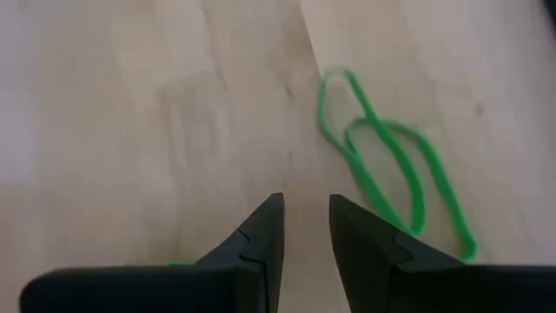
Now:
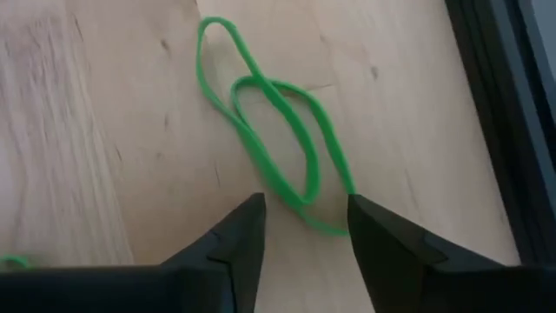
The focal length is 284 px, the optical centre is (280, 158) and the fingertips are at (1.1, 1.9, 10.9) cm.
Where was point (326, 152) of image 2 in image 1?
[434, 188]
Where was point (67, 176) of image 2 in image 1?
[214, 198]
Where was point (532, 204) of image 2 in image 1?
out of view
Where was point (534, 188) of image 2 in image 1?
out of view
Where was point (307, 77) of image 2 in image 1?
[415, 114]
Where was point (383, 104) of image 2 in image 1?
[488, 139]
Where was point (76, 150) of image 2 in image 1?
[220, 178]
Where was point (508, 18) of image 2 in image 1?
out of view
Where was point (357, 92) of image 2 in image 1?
[462, 128]
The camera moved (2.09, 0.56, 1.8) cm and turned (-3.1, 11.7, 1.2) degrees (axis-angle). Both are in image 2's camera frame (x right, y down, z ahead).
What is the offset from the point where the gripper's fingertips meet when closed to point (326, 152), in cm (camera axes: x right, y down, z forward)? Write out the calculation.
In image 1: (434, 188)
Lens distortion: small
Corrected for the turn = (434, 188) rotated by (3.1, -11.7, -1.2) degrees = (366, 168)
Parallax in x = 366 - 326 = 40 px
Pixels from centre = 366 - 280 = 86 px
Depth = (focal length * move right - pixels from centre * move ahead) / parallax = (284 * 2.09 - 86 * 1.8) / 40 = (593.56 - 154.8) / 40 = 438.76 / 40 = 11.0 cm
Right of the camera = (x - centre x) * depth / focal length = (326 - 280) * 11.0 / 284 = 1.8 cm
Down from the camera = (y - centre y) * depth / focal length = (152 - 158) * 11.0 / 284 = -0.2 cm
Offset = (right, down, depth) - fingertips = (1.8, -0.2, 11.0) - (1.1, 1.9, 10.9) = (0.7, -2.1, 0.1) cm
Would the fingertips close on that exact spot? no
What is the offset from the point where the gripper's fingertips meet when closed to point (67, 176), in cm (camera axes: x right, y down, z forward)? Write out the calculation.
In image 1: (214, 198)
Lens distortion: small
Corrected for the turn = (214, 198) rotated by (3.1, -11.7, -1.2) degrees = (150, 187)
Parallax in x = 150 - 67 = 83 px
Pixels from centre = 150 - 280 = -130 px
Depth = (focal length * move right - pixels from centre * move ahead) / parallax = (284 * 2.09 - (-130) * 1.8) / 83 = (593.56 - (-234)) / 83 = 827.56 / 83 = 10.0 cm
Right of the camera = (x - centre x) * depth / focal length = (67 - 280) * 10.0 / 284 = -7.5 cm
Down from the camera = (y - centre y) * depth / focal length = (176 - 158) * 10.0 / 284 = 0.6 cm
Offset = (right, down, depth) - fingertips = (-7.5, 0.6, 10.0) - (1.1, 1.9, 10.9) = (-8.6, -1.3, -0.9) cm
Would the fingertips close on that exact spot? no
